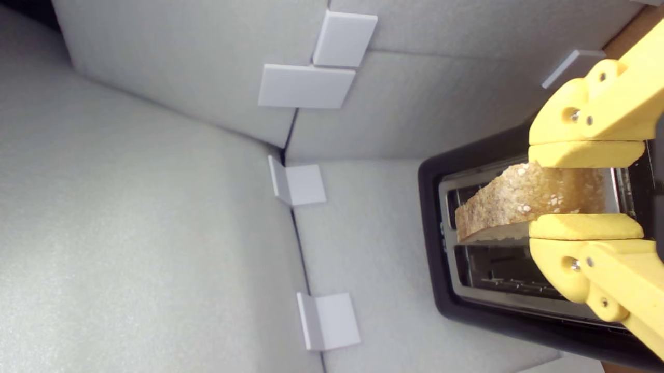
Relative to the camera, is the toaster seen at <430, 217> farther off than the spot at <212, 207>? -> Yes.
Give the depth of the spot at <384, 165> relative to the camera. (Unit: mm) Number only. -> 723
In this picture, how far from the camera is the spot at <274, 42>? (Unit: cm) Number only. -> 46.0
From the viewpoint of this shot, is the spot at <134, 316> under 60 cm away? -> Yes.
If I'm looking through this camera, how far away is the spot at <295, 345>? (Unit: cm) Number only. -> 48.1
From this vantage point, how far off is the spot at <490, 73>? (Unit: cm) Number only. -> 58.1
